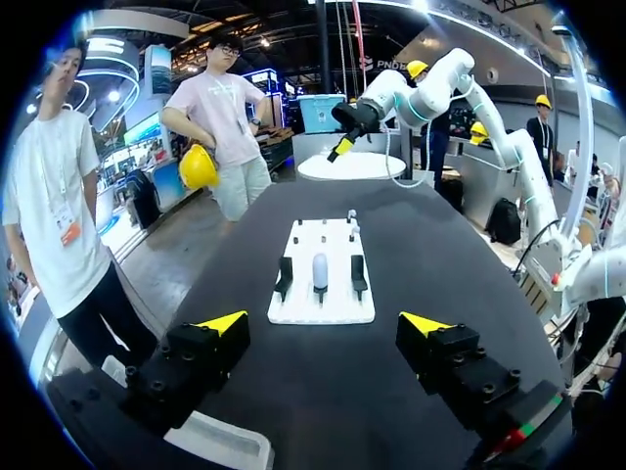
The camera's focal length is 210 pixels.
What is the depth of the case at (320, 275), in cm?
31.0
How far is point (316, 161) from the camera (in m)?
1.21
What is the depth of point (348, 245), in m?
0.42
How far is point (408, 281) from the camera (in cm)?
32.4
